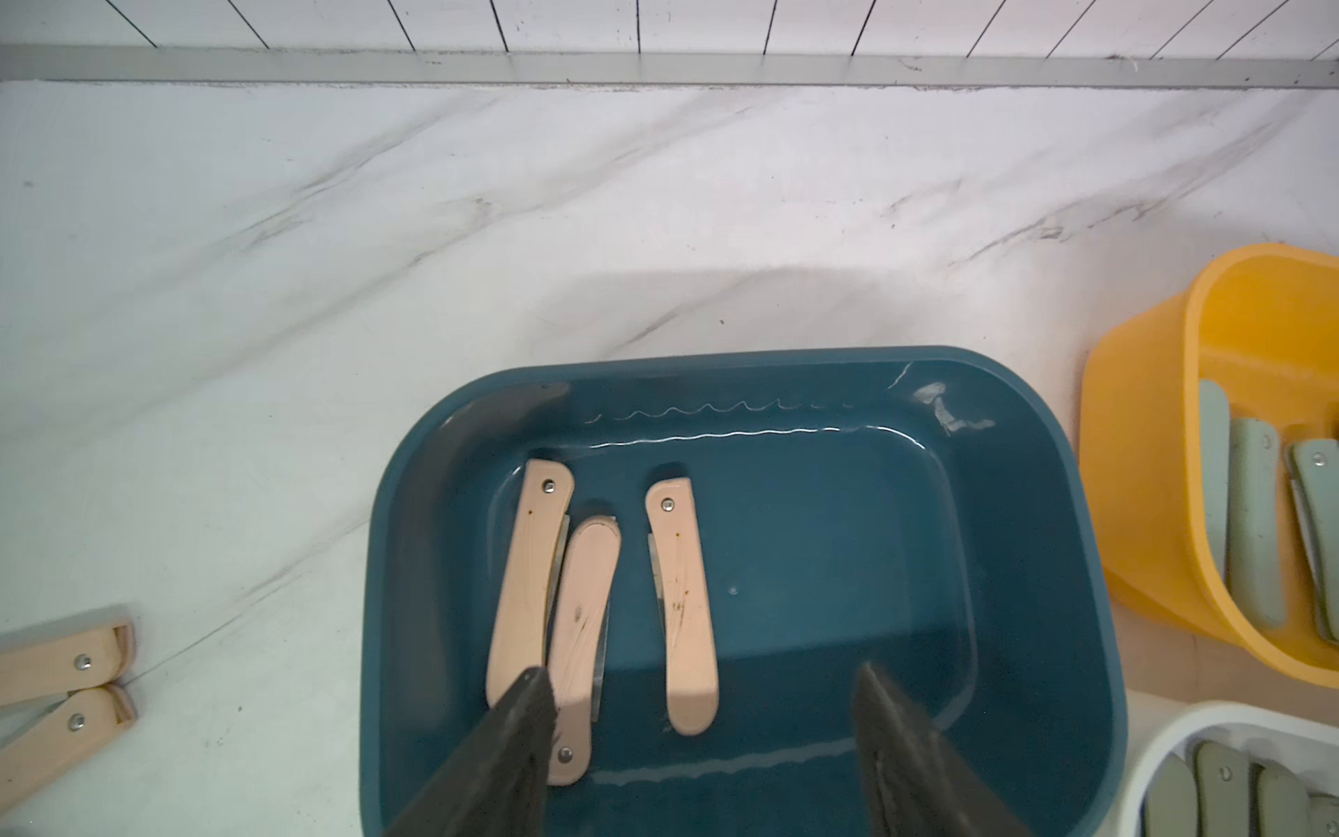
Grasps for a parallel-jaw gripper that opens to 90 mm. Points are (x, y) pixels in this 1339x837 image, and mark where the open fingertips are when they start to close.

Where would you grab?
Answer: [[632, 609], [730, 594]]

